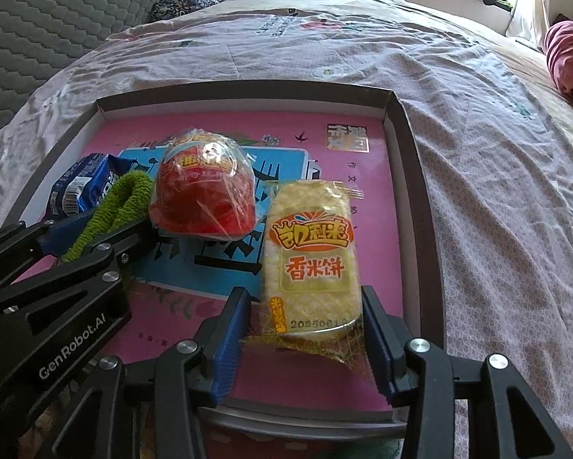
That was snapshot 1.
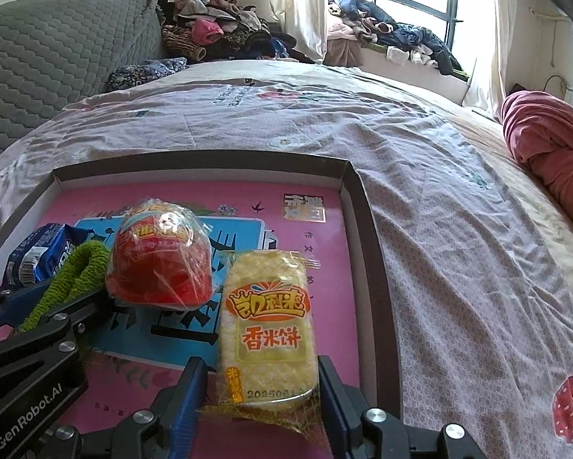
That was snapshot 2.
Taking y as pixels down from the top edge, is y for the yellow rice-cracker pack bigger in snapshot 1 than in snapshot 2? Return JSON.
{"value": "no"}

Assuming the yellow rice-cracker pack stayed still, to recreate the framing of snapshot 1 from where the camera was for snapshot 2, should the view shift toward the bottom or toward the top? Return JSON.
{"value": "toward the bottom"}

